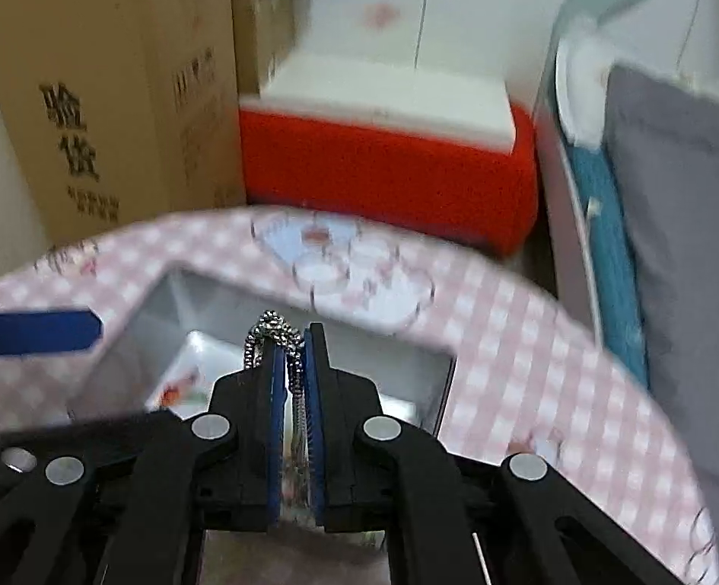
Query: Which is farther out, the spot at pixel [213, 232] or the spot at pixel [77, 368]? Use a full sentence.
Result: Between the spot at pixel [213, 232] and the spot at pixel [77, 368], the greater distance from the camera belongs to the spot at pixel [213, 232].
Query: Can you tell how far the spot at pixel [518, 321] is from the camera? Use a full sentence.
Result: The distance from the camera to the spot at pixel [518, 321] is 0.299 m.
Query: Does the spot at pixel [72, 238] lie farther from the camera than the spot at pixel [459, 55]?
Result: no
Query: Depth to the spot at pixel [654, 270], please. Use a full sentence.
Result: In camera coordinates, the spot at pixel [654, 270] has a depth of 0.672 m.
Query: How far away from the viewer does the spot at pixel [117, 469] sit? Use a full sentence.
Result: Along the camera's viewing axis, the spot at pixel [117, 469] is 0.068 m out.
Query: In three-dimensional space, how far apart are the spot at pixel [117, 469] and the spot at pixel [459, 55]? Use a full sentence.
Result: The Euclidean distance from the spot at pixel [117, 469] to the spot at pixel [459, 55] measures 1.361 m.
